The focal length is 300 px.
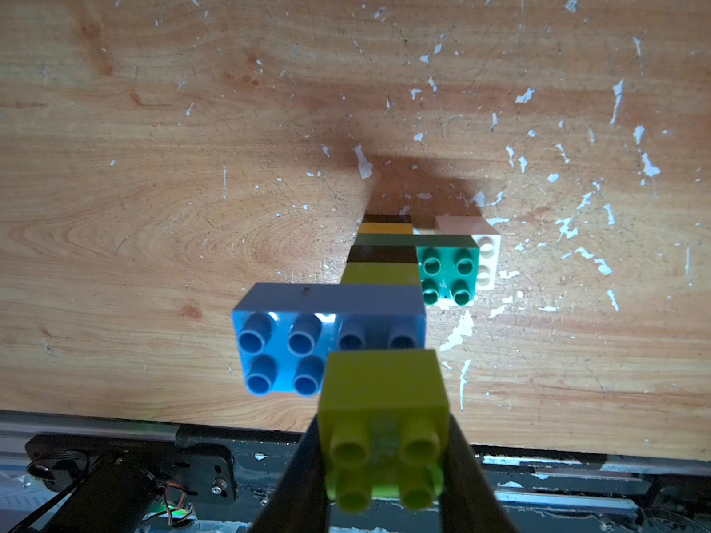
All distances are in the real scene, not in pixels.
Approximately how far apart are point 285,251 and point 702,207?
277mm

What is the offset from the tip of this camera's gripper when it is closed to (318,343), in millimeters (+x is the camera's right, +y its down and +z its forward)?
(-20, -25, 3)

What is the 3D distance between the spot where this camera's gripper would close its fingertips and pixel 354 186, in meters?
0.139

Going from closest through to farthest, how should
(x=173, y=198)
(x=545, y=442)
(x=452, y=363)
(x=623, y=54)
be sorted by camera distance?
(x=623, y=54), (x=173, y=198), (x=452, y=363), (x=545, y=442)

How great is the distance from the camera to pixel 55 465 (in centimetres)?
32.3

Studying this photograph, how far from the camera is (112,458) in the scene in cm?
31.2

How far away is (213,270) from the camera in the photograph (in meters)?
0.231

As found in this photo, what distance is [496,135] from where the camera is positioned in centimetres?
17.3

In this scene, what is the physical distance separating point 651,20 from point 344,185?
0.614ft

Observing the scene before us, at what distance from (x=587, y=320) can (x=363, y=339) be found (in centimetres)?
20.9

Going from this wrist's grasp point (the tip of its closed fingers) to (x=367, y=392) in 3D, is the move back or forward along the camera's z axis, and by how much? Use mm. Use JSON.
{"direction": "back", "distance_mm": 26}

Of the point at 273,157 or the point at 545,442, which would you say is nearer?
the point at 273,157

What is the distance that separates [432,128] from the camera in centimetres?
17.6

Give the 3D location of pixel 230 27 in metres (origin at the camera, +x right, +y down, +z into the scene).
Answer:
(-0.069, -0.126, 0.170)

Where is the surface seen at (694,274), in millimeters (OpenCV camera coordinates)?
(237, 6, 189)

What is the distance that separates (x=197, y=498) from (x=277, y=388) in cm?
29.5

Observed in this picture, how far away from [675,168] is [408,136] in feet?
0.545

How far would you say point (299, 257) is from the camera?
0.219 metres

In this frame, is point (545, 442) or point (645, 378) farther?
point (545, 442)

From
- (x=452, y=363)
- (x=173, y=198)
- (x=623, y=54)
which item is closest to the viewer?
(x=623, y=54)

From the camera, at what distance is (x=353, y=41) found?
0.165 m

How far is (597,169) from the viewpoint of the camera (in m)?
0.172

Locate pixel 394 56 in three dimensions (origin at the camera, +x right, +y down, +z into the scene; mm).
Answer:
(23, -111, 165)

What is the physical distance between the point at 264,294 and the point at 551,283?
0.646 feet

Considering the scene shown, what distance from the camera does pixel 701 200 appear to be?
0.560 ft

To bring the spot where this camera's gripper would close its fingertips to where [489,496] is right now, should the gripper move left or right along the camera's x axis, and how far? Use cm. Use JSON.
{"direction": "right", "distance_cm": 2.0}
